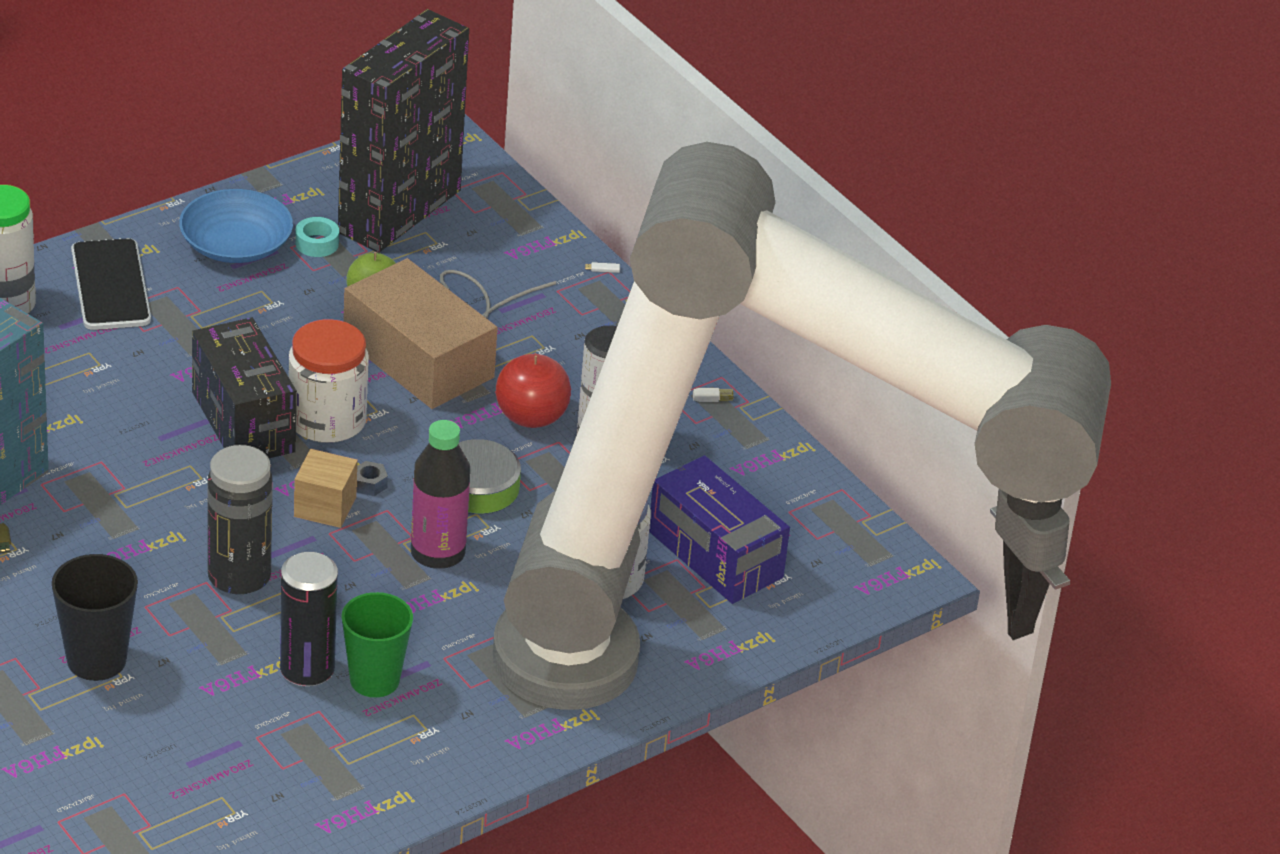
Prompt: distance camera the nut at pixel (373,483)
In m, please.
Response: 3.84 m

Prompt: Could you estimate how far the bottle at pixel (440,499) is from the camera? In m, please.
Response: 3.72 m

Prompt: Which has the larger depth value, pixel (227,58) or pixel (347,340)?
Response: pixel (227,58)

Prompt: If I'm looking through this camera, how far away is the plug at pixel (603,267)? In m, please.
Response: 4.16 m

Prompt: How far is pixel (574,409) from me, looking through this camera? In m, please.
Response: 3.98 m

